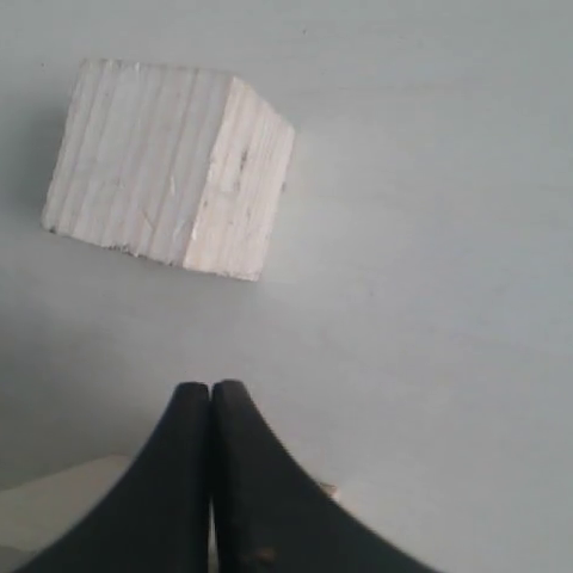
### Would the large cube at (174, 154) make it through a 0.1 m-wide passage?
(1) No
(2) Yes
(2)

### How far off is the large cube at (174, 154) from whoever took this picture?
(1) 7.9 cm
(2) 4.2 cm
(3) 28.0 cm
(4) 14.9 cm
(4)

